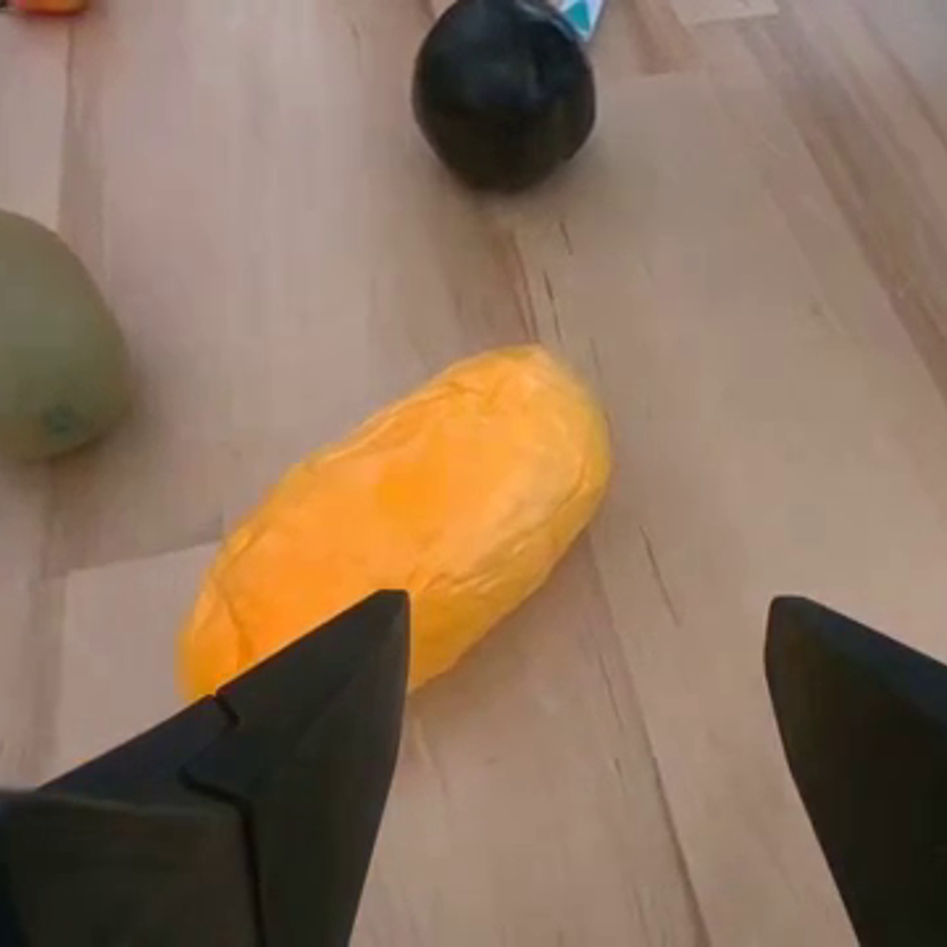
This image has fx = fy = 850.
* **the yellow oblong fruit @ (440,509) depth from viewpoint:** 17.2 cm.
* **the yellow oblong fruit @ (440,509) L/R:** Left.
